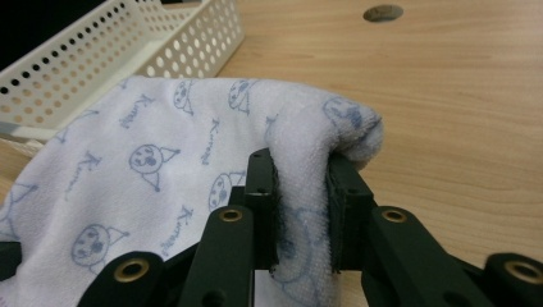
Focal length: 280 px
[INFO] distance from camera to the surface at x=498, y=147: 201 millimeters
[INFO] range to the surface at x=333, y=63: 316 millimeters
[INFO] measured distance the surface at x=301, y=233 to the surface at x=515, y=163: 193 millimeters
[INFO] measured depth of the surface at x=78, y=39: 382 millimeters
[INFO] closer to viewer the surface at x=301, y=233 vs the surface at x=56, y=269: the surface at x=301, y=233
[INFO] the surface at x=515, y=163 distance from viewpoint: 190 millimeters
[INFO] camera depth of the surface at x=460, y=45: 285 millimeters
